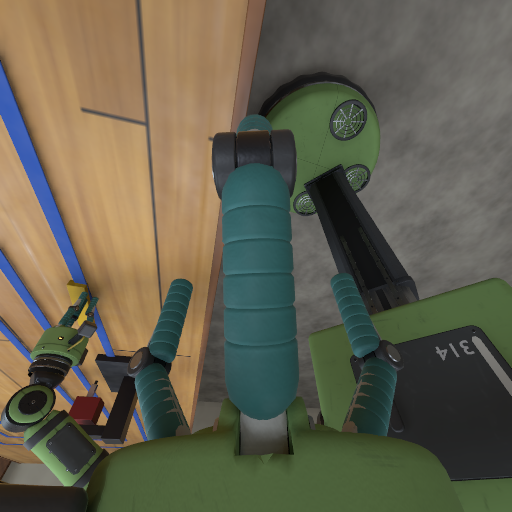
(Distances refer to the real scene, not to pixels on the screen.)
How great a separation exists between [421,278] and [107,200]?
7.004 ft

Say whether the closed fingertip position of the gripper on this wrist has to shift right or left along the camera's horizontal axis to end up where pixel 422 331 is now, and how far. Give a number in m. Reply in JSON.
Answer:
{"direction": "right", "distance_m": 0.215}

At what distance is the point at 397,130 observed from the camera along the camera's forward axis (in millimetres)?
1143

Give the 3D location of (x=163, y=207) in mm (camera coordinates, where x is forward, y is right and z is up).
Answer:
(447, -173, 90)

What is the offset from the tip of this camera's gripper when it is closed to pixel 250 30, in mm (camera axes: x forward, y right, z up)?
(149, -8, 260)

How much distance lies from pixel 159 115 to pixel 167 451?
0.404 metres

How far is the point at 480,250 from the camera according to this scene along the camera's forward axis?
5.484 feet

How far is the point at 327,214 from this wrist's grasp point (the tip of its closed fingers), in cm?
78.3

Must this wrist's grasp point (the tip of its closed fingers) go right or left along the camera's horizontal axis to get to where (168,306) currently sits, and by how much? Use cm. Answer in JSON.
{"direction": "left", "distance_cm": 5.0}

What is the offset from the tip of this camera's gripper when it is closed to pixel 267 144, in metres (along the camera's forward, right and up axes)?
(-0.088, 0.000, 0.015)

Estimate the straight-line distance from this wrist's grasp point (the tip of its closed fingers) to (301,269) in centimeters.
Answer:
169.1

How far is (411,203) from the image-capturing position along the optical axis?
1.413 metres

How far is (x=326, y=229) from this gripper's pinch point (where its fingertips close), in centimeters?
74.3

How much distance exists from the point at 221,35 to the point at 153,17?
0.257ft

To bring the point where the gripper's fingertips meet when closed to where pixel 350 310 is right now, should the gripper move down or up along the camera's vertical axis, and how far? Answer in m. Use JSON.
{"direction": "down", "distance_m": 0.034}

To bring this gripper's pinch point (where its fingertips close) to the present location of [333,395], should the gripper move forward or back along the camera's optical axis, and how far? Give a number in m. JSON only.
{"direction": "forward", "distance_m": 0.189}

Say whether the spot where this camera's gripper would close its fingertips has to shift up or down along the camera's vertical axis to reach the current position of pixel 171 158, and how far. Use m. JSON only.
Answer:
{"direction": "up", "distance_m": 0.151}

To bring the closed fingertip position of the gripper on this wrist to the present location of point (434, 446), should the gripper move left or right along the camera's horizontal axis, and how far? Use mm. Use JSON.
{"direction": "right", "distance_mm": 179}

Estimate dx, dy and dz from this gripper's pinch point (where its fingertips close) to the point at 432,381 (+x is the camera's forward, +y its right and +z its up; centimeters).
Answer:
(14.2, 20.1, -15.0)

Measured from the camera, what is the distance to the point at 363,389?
0.096 meters
